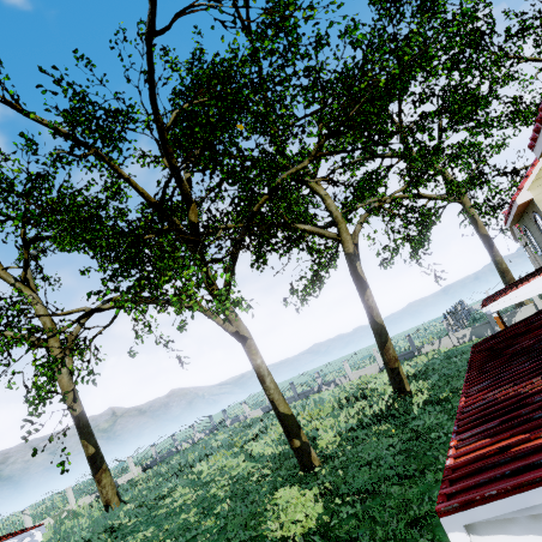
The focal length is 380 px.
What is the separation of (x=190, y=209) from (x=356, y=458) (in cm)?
1242

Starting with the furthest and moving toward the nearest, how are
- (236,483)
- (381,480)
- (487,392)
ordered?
(236,483) > (381,480) > (487,392)

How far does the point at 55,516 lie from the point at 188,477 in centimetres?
1249

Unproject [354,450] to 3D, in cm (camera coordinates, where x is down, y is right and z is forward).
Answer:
(727, 331, 1522)

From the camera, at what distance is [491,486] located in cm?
213

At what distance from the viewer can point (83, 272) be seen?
2434 centimetres

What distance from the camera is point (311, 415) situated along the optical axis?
82.8ft

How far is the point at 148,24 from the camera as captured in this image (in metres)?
13.1

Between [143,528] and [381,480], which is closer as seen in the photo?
[381,480]

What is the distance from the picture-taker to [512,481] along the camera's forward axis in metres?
2.01

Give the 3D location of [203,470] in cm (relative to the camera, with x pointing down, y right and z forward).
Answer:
(1258, -432, 2303)

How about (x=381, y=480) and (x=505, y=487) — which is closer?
(x=505, y=487)

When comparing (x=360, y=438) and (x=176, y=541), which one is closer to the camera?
(x=176, y=541)

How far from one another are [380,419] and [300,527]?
8.84 meters

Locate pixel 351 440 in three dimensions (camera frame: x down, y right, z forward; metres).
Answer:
(7.45, 3.48, 16.51)

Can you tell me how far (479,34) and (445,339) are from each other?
2172 centimetres

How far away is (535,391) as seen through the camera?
3139mm

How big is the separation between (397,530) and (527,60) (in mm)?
24707

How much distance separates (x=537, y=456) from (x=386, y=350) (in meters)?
20.1

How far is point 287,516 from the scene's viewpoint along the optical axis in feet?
36.8

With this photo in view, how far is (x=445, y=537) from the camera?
24.1 ft

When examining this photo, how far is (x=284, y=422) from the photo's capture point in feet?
50.6

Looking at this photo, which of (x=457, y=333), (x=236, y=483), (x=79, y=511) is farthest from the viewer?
(x=457, y=333)
